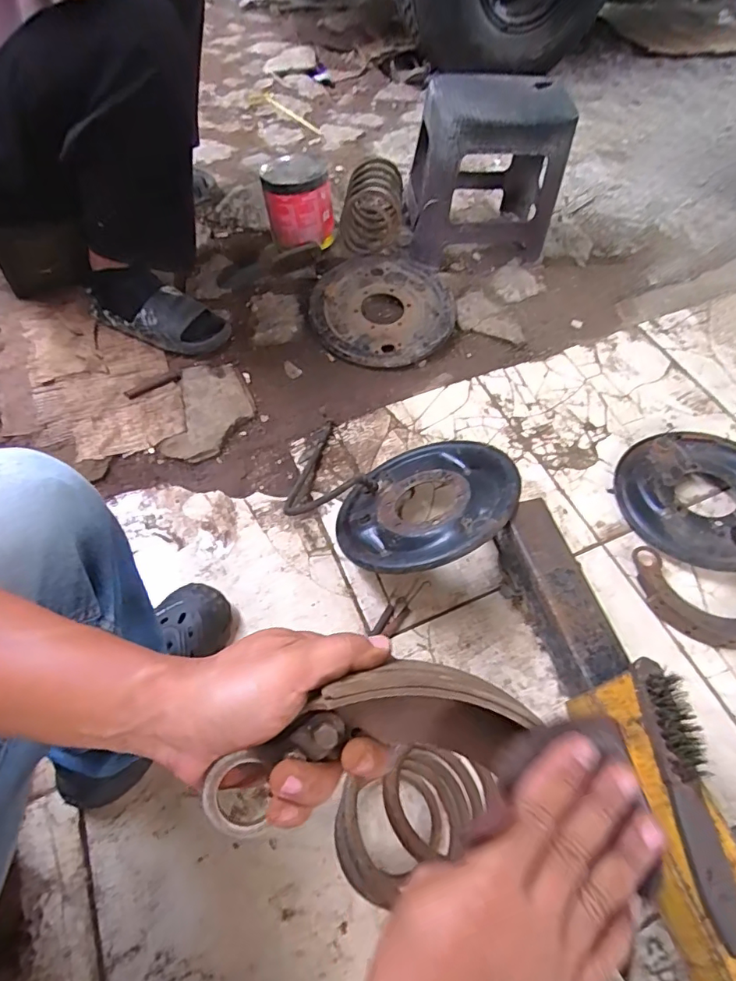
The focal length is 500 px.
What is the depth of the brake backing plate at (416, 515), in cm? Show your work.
Edge pixels: (338, 545), (519, 472)
True size ~ 28.6 cm
Apparent size = sqrt((519 - 338)**2 + (545 - 472)**2) = 195 px
Depth = focal length * true size / apparent size = 500 * 28.6 / 195 = 73.3 cm
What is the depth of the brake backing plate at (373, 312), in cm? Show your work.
Edge pixels: (308, 312), (456, 312)
True size ~ 31.8 cm
Apparent size = 456 - 308 = 148 px
Depth = focal length * true size / apparent size = 500 * 31.8 / 148 = 107.4 cm
